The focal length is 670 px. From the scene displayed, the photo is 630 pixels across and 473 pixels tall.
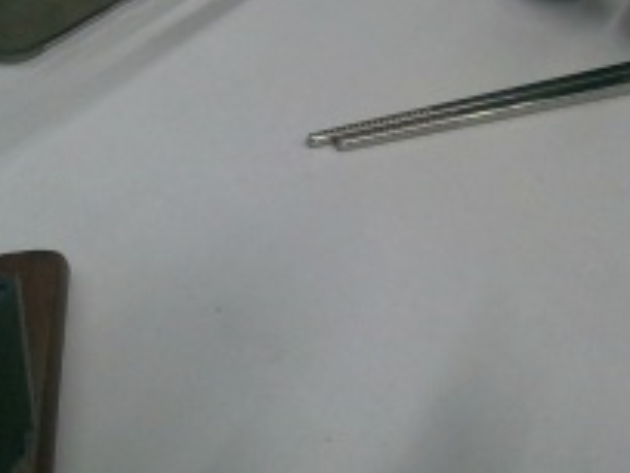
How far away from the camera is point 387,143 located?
20.3cm

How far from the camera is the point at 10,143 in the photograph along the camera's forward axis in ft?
0.597

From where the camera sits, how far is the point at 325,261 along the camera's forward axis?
0.561ft

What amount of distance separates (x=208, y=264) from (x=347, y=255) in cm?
3.6

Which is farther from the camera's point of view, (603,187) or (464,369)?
(603,187)

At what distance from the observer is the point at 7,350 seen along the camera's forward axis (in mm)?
77

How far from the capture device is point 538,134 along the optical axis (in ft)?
0.707

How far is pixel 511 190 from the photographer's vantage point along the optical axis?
0.198 m

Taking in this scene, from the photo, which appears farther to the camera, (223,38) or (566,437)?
(223,38)

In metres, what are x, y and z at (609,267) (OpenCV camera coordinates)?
(0.079, 0.008, 0.183)

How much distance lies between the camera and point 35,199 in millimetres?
171

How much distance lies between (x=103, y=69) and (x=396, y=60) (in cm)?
9.7

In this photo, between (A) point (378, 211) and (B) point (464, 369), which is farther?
(A) point (378, 211)

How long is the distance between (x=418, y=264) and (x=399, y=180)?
0.098ft

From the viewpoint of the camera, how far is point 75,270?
6.24 inches

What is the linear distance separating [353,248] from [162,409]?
6.5cm

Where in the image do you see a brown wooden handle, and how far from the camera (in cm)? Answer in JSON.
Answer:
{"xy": [44, 338], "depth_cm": 13.7}

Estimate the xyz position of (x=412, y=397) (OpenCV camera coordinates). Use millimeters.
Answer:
(22, 36, 150)
